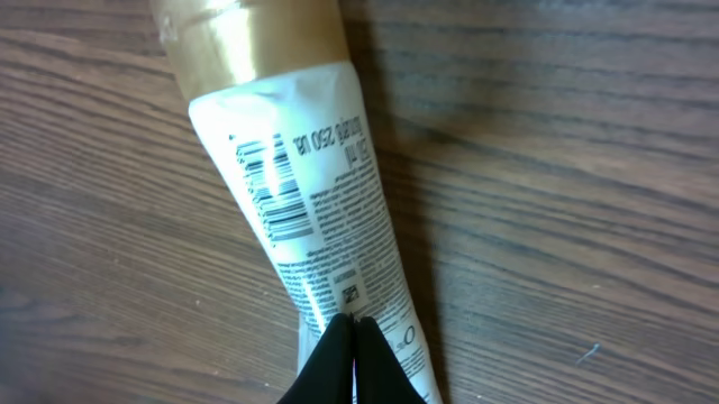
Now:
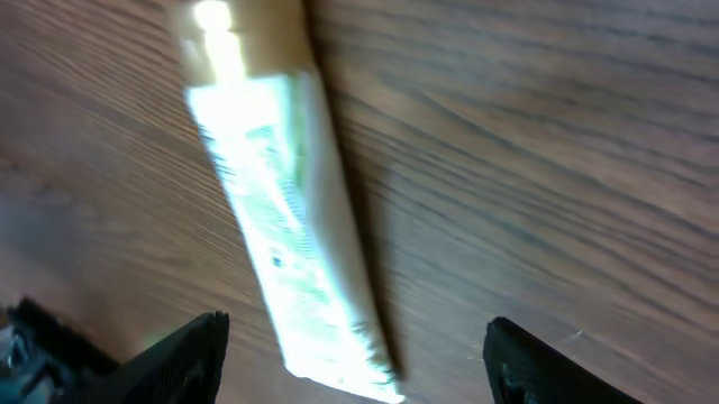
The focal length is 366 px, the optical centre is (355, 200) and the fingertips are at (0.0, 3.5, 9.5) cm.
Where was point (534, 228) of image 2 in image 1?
[522, 236]
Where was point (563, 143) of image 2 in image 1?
[536, 134]
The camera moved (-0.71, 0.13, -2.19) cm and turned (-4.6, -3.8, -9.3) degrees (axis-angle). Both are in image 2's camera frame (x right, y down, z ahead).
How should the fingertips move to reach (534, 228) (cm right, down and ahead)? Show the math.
Match in image 1: (522, 236)
Lens distortion: small
Without the rotation = (522, 236) rotated by (4.6, 3.8, 9.3) degrees = (545, 236)
Shift in x = 545 - 534 = 11 px
Pixels from centre = 545 - 355 = 190 px
Depth = (focal length * move right - pixels from centre * move ahead) / shift = (366 * (-0.71) - 190 * (-2.19)) / 11 = (-259.86 - (-416.1)) / 11 = 156.24 / 11 = 14.2 cm
Right of the camera = (x - centre x) * depth / focal length = (534 - 355) * 14.2 / 366 = 6.9 cm
Down from the camera = (y - centre y) * depth / focal length = (228 - 200) * 14.2 / 366 = 1.1 cm
From the fingertips = (right, down, depth) - fingertips = (6.9, 1.1, 14.2) - (0.0, 3.5, 9.5) = (6.9, -2.4, 4.7) cm
Would closing now pinch that exact spot? no
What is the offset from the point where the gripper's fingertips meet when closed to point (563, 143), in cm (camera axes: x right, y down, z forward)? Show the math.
Match in image 1: (536, 134)
Lens distortion: small
Without the rotation = (536, 134) rotated by (4.6, 3.8, 9.3) degrees = (582, 134)
Shift in x = 582 - 563 = 19 px
Pixels from centre = 582 - 355 = 227 px
Depth = (focal length * move right - pixels from centre * move ahead) / shift = (366 * (-0.71) - 227 * (-2.19)) / 19 = (-259.86 - (-497.13)) / 19 = 237.27 / 19 = 12.5 cm
Right of the camera = (x - centre x) * depth / focal length = (563 - 355) * 12.5 / 366 = 7.1 cm
Down from the camera = (y - centre y) * depth / focal length = (143 - 200) * 12.5 / 366 = -1.9 cm
From the fingertips = (right, down, depth) - fingertips = (7.1, -1.9, 12.5) - (0.0, 3.5, 9.5) = (7.1, -5.4, 3.0) cm
Would closing now pinch that exact spot? no
